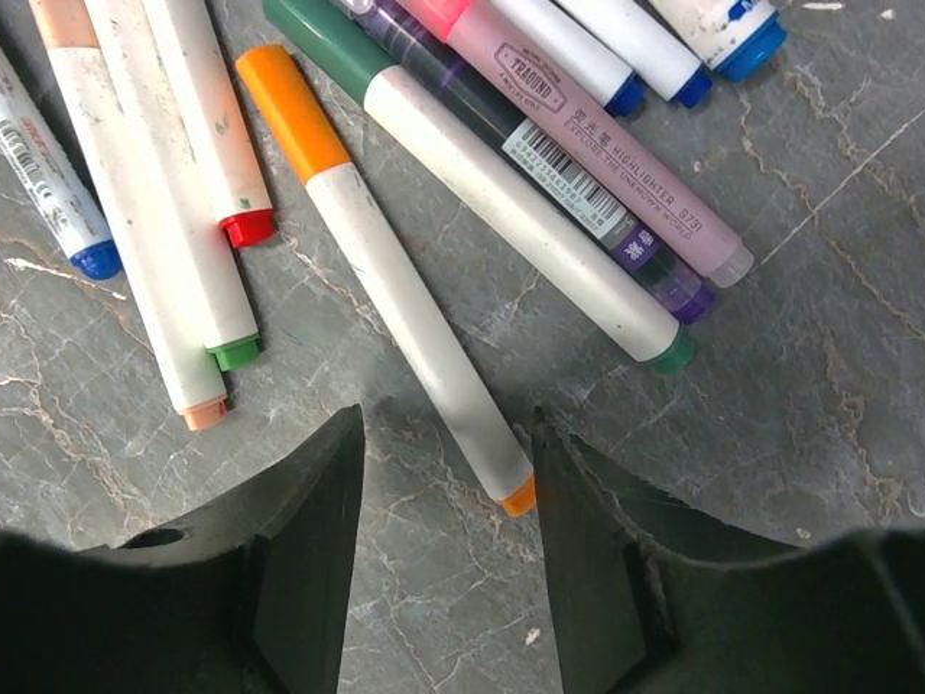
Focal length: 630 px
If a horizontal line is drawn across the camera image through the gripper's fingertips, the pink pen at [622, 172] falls above it.
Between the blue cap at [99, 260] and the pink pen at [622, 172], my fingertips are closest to the pink pen.
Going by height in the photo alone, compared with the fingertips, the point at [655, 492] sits lower.
